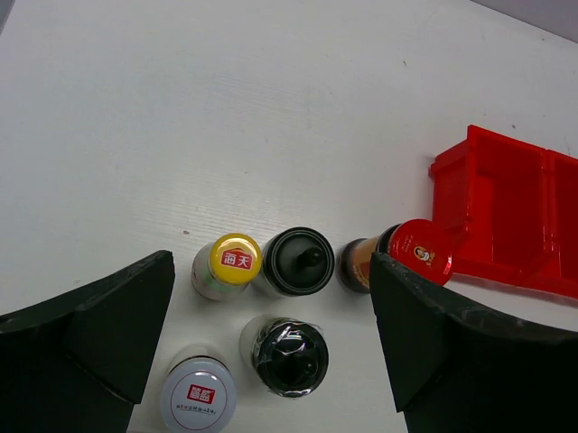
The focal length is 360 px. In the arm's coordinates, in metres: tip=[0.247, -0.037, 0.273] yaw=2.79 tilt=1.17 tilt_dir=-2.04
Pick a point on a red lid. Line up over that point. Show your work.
Red lid: at (411, 253)
Spot straight below the gripper: (241, 277)
Offset right in the image: about 0.157 m
Offset up in the image: about 0.030 m
Image right, in the arm's axes = (cos(yaw), sin(yaw)) = (cos(2.79), sin(2.79)) = (-0.939, 0.344)
Image up, in the arm's axes = (-sin(yaw), cos(yaw)) = (-0.344, -0.939)
Move = offset right * image right + offset up * image up = 0.157 * (-0.939, 0.344) + 0.030 * (-0.344, -0.939) = (-0.158, 0.026) m
Target = tip + move = (0.247, -0.037) + (-0.158, 0.026) = (0.089, -0.011) m
Distance to move = sqrt((-0.158)^2 + 0.026^2) = 0.160 m
Lined up to begin with (within 0.02 m)? 0.160 >= 0.02, so no
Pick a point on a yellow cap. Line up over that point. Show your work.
Yellow cap: at (236, 260)
Spot straight below the gripper: (241, 277)
Offset right in the image: about -0.003 m
Offset up in the image: about 0.011 m
Image right, in the arm's axes = (cos(yaw), sin(yaw)) = (cos(2.79), sin(2.79)) = (-0.939, 0.344)
Image up, in the arm's axes = (-sin(yaw), cos(yaw)) = (-0.344, -0.939)
Move = offset right * image right + offset up * image up = -0.003 * (-0.939, 0.344) + 0.011 * (-0.344, -0.939) = (-0.001, -0.011) m
Target = tip + move = (0.247, -0.037) + (-0.001, -0.011) = (0.246, -0.048) m
Distance to move = sqrt((-0.001)^2 + (-0.011)^2) = 0.011 m
Lined up to begin with (within 0.02 m)? 0.011 < 0.02, so yes
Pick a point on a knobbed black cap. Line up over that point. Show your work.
Knobbed black cap: at (298, 260)
Spot straight below the gripper: (241, 277)
Offset right in the image: about 0.060 m
Offset up in the image: about 0.024 m
Image right, in the arm's axes = (cos(yaw), sin(yaw)) = (cos(2.79), sin(2.79)) = (-0.939, 0.344)
Image up, in the arm's axes = (-sin(yaw), cos(yaw)) = (-0.344, -0.939)
Move = offset right * image right + offset up * image up = 0.060 * (-0.939, 0.344) + 0.024 * (-0.344, -0.939) = (-0.065, -0.002) m
Target = tip + move = (0.247, -0.037) + (-0.065, -0.002) = (0.182, -0.039) m
Distance to move = sqrt((-0.065)^2 + (-0.002)^2) = 0.065 m
Lined up to begin with (within 0.02 m)? 0.065 >= 0.02, so no
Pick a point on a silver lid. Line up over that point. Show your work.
Silver lid: at (200, 395)
Spot straight below the gripper: (241, 277)
Offset right in the image: about -0.014 m
Offset up in the image: about -0.085 m
Image right, in the arm's axes = (cos(yaw), sin(yaw)) = (cos(2.79), sin(2.79)) = (-0.939, 0.344)
Image up, in the arm's axes = (-sin(yaw), cos(yaw)) = (-0.344, -0.939)
Move = offset right * image right + offset up * image up = -0.014 * (-0.939, 0.344) + (-0.085) * (-0.344, -0.939) = (0.042, 0.075) m
Target = tip + move = (0.247, -0.037) + (0.042, 0.075) = (0.289, 0.038) m
Distance to move = sqrt(0.042^2 + 0.075^2) = 0.086 m
Lined up to begin with (within 0.02 m)? 0.086 >= 0.02, so no
